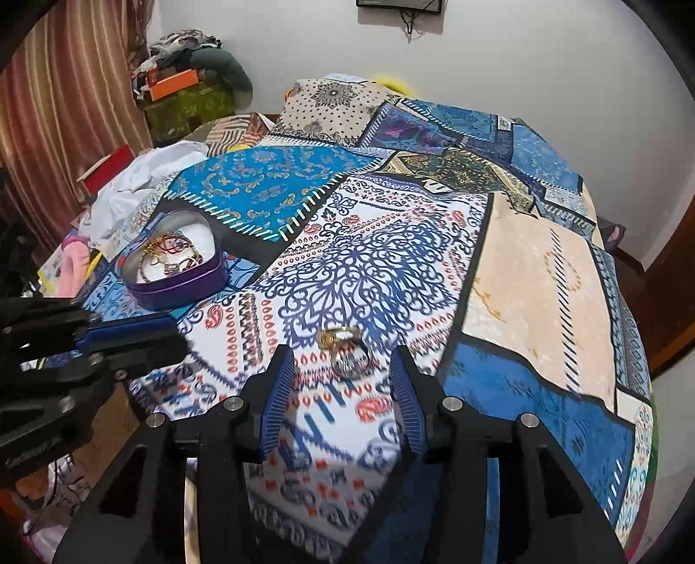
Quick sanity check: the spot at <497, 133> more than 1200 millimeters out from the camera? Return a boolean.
False
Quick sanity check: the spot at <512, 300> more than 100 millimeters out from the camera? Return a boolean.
True
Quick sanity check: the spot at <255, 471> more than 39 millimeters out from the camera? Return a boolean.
True
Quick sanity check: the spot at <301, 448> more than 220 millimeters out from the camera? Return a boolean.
False
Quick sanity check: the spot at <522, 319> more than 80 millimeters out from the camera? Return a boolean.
True
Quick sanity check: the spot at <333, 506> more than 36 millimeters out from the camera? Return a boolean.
True
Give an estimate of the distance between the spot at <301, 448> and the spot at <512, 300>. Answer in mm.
167 millimeters.
